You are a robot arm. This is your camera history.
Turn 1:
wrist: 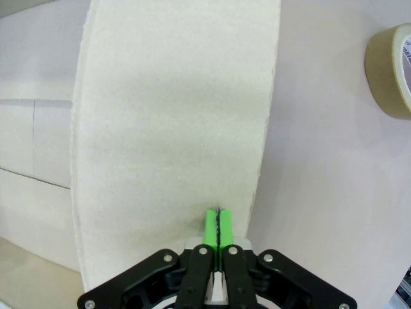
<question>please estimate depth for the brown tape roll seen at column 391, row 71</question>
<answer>It's 0.155 m away.</answer>
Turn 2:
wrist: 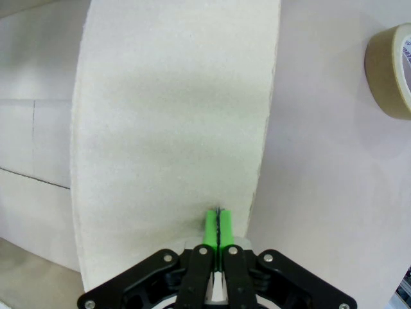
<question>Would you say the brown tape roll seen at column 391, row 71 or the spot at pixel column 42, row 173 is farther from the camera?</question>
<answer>The spot at pixel column 42, row 173, it's more distant.</answer>
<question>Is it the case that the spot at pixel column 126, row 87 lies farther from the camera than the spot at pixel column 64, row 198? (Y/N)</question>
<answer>N.</answer>
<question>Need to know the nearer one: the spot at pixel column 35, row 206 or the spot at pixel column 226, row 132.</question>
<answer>I'd say the spot at pixel column 226, row 132.</answer>
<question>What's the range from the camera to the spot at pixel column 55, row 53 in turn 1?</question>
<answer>Roughly 0.196 m.</answer>
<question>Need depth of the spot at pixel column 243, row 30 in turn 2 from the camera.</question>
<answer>0.109 m or so.</answer>
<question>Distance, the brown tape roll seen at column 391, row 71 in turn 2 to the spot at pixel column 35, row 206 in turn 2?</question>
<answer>~0.432 m</answer>
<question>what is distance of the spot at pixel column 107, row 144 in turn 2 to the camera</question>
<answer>I'd say 0.115 m.</answer>
